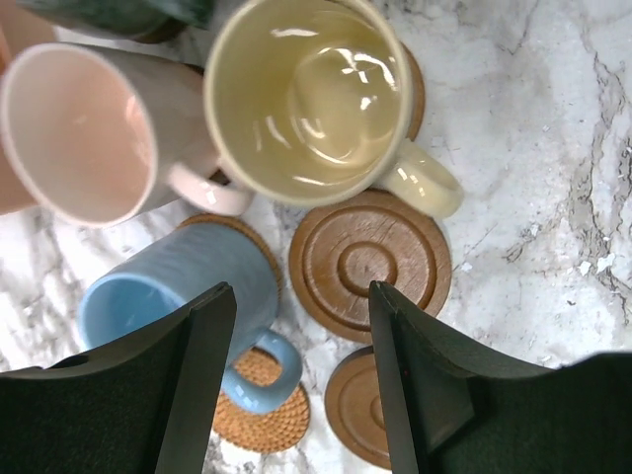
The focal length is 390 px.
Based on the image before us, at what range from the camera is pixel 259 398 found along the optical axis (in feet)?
0.734

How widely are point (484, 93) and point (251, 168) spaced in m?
0.145

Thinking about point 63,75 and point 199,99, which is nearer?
point 63,75

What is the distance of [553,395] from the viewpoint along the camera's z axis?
40 millimetres

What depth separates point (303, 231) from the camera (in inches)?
10.32

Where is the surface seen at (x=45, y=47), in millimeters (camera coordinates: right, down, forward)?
(-122, -87, 171)

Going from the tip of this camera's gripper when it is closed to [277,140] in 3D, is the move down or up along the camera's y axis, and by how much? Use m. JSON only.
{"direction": "up", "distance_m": 0.069}

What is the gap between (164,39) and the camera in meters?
0.251

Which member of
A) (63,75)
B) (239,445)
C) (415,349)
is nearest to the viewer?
(415,349)

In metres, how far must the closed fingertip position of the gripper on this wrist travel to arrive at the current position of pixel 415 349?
0.071

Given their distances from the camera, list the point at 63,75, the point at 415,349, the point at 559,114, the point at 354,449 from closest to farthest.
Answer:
the point at 415,349
the point at 63,75
the point at 559,114
the point at 354,449

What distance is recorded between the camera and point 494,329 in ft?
0.848

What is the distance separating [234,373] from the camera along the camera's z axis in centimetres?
22.3

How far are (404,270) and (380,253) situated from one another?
19 mm

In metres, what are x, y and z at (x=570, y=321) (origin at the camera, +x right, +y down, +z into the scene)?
(0.160, 0.050, 0.244)

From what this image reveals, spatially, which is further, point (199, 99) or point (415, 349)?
point (199, 99)

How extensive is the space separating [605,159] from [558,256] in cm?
6.0

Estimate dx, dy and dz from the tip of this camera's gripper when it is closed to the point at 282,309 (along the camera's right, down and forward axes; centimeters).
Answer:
(-2.1, 3.3, 14.8)

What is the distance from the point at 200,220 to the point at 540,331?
246 millimetres

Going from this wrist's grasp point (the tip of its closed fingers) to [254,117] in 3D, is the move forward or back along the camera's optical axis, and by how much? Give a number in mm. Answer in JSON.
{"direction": "forward", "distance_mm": 27}

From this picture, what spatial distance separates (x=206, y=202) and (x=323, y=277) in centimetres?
10.8

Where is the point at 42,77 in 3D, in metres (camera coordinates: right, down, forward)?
(-0.134, -0.080, 0.185)

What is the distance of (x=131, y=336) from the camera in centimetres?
9.1

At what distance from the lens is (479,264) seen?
0.815ft

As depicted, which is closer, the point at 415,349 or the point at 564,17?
the point at 415,349

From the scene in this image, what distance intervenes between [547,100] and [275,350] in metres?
0.226

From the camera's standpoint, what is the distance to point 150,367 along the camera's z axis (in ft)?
0.244
